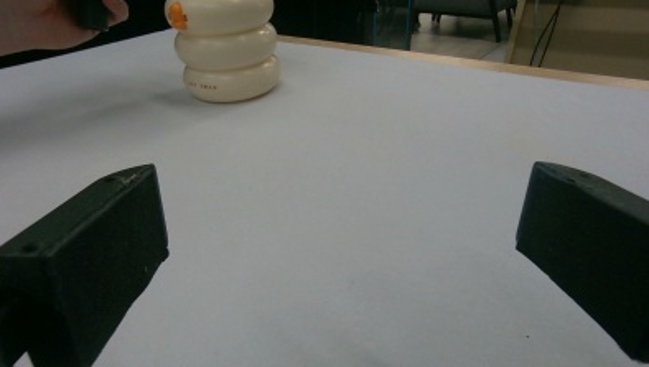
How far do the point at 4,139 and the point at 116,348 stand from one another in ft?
0.967

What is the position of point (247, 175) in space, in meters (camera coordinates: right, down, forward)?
(-0.055, -0.006, 0.253)

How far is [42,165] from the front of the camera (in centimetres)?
27.9

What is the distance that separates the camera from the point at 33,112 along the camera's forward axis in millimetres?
374

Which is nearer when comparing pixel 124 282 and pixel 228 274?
pixel 124 282

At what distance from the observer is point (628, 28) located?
1.175m

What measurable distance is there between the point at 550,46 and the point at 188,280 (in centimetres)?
156.3

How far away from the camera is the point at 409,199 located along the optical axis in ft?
0.726

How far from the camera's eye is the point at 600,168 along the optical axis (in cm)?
23.7

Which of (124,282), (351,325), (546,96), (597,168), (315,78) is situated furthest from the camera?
(315,78)

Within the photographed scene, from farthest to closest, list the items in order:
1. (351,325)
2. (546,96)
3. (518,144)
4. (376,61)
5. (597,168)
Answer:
(376,61) → (546,96) → (518,144) → (597,168) → (351,325)

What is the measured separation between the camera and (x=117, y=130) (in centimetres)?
32.6

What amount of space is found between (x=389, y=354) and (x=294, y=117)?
23.4 cm

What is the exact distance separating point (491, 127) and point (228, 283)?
23.7 cm

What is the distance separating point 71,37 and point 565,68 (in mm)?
1529

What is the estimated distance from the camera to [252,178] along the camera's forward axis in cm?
25.0

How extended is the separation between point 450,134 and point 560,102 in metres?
0.121

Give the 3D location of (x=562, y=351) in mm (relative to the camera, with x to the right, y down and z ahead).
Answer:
(91, 65, 139)

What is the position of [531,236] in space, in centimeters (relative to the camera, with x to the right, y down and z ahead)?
(5.2, 1.3, 9.1)

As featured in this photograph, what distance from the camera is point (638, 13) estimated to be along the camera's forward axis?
3.763ft

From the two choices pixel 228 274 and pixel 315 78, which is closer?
pixel 228 274

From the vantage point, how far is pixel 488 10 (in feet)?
10.034

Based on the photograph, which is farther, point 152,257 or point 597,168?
point 597,168
